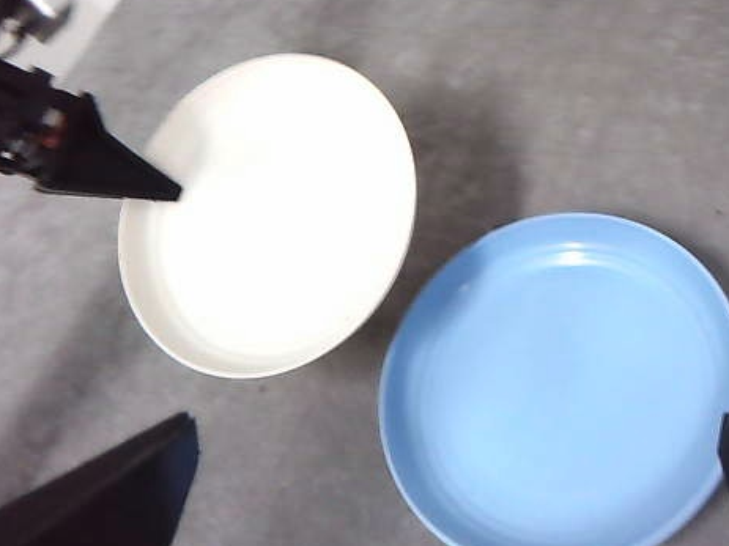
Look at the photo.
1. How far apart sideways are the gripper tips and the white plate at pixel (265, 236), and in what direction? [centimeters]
12.3 cm left
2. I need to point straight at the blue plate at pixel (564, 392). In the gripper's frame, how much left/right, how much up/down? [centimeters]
5.8 cm right, then 13.6 cm down
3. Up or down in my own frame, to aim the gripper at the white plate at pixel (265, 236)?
down
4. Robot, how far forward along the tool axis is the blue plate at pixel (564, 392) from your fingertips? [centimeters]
23.6 cm
